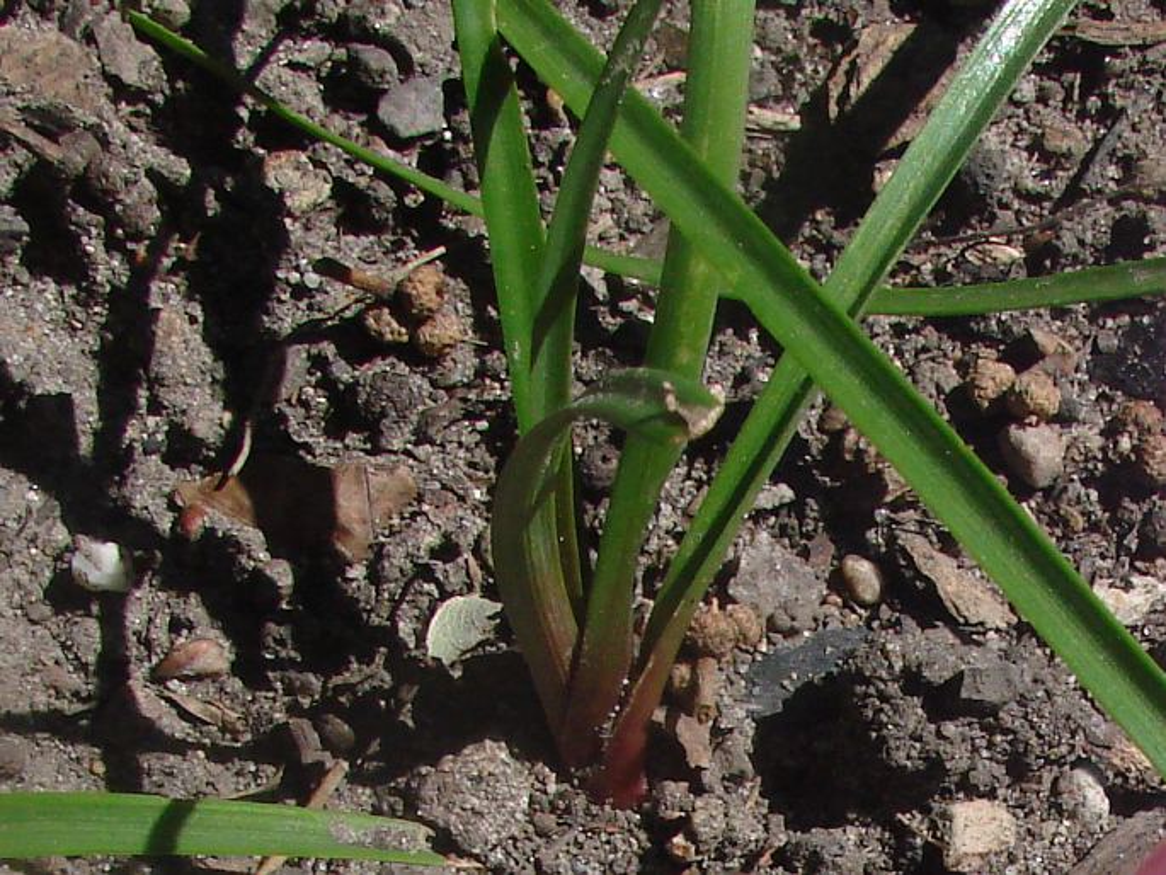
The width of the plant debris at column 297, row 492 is 16mm.
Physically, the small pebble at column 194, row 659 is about 13mm in length.
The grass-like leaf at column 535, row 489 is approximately 8mm in width.
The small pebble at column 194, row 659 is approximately 7mm in width.
